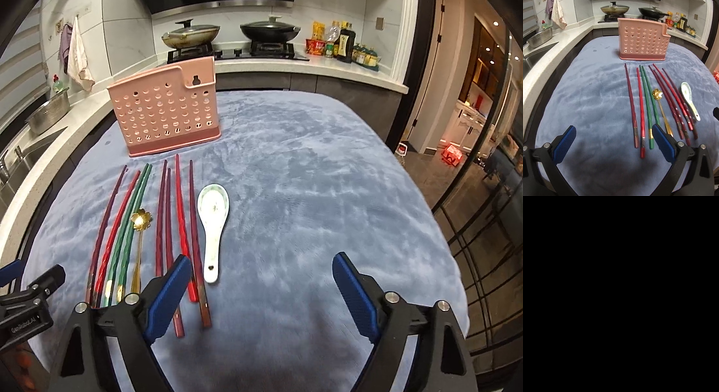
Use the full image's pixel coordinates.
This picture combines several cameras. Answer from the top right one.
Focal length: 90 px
Of the white ceramic spoon at (687,96) and the pink perforated utensil holder at (643,43), the one farther from the camera is the pink perforated utensil holder.
Relative to the camera, the gold flower spoon at (657,94) sits at a depth of 21.2 centimetres.
Measured from the camera, the blue cloth at (590,98) is 20.9 centimetres away.
Measured from the camera, the spot at pixel (679,122) is 17.8 centimetres away.
